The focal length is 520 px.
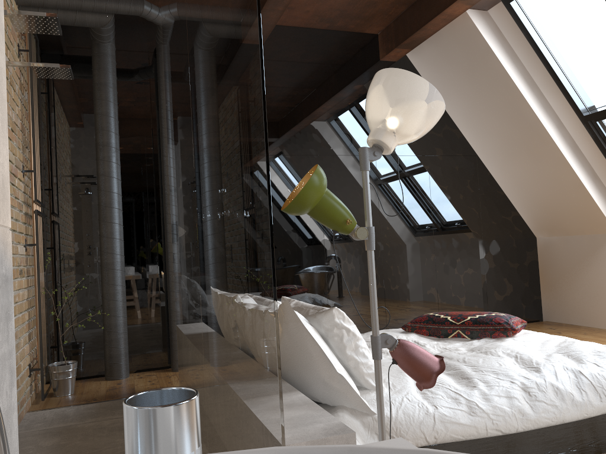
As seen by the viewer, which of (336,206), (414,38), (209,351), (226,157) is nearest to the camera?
(336,206)

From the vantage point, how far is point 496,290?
242 inches

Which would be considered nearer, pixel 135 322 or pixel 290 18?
pixel 135 322

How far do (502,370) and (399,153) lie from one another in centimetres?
368

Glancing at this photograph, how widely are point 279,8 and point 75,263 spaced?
2.89 metres

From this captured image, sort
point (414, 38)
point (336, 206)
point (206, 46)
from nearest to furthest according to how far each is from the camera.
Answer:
point (336, 206), point (206, 46), point (414, 38)

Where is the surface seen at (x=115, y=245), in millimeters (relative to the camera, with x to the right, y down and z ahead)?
(-1627, 156, 4543)

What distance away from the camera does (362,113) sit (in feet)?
18.7

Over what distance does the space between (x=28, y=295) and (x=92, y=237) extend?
94 cm

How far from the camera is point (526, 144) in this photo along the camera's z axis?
5464 millimetres

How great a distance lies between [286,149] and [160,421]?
197 inches

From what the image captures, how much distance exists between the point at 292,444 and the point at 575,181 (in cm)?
489

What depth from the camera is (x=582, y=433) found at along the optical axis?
2.37 metres

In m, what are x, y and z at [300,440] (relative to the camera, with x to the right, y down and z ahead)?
(-0.01, 0.58, 1.43)

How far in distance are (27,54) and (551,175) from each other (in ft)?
16.4

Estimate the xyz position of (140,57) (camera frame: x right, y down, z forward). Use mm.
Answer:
(-1538, -1611, 4969)

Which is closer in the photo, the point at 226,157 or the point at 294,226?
the point at 226,157

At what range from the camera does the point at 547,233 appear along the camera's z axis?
20.2 ft

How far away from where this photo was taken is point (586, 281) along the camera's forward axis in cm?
571

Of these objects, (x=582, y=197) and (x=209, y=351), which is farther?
(x=582, y=197)

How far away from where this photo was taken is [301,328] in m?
2.00

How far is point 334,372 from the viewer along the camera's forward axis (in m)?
2.04

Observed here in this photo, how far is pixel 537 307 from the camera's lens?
631 cm
